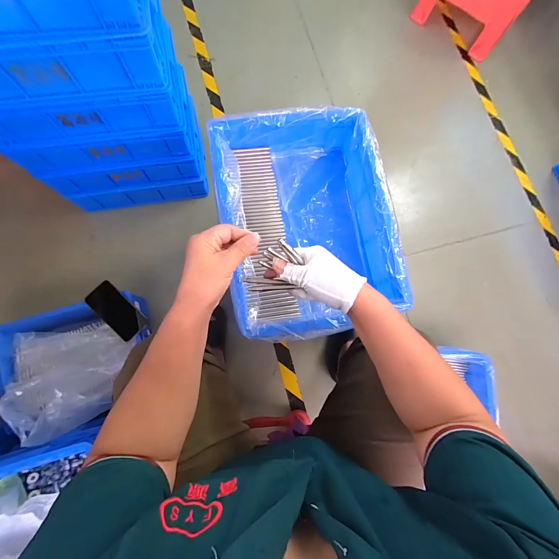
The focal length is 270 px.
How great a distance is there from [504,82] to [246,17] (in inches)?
41.35

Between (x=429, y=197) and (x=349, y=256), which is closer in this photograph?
(x=349, y=256)

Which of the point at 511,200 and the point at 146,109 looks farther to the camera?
the point at 511,200

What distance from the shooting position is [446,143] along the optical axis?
39.74 inches

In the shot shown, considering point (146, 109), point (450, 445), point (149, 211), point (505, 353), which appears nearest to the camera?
point (450, 445)

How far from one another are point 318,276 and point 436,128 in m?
1.005

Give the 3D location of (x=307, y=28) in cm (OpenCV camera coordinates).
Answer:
(10.8, -97.8, 107.0)

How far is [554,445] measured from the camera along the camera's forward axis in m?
0.930

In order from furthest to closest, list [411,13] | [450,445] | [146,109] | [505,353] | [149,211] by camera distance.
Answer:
[411,13], [505,353], [149,211], [146,109], [450,445]

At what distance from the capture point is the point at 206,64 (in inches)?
39.39

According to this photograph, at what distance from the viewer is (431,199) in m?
0.993

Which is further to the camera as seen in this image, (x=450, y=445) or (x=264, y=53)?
(x=264, y=53)

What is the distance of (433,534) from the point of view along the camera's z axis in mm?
204

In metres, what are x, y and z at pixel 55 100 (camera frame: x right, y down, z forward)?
(-0.419, -0.334, 0.513)

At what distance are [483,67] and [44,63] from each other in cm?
148.5

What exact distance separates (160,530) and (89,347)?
2.028 ft

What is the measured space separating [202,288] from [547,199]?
4.411 ft

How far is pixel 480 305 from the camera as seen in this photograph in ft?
3.268

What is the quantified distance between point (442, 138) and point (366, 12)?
1.946 ft

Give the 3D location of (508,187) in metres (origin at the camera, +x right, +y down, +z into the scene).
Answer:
(0.835, -0.334, 1.003)

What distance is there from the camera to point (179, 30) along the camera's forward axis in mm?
1002

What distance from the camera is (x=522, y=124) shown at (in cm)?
104.1

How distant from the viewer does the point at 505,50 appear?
1116 millimetres
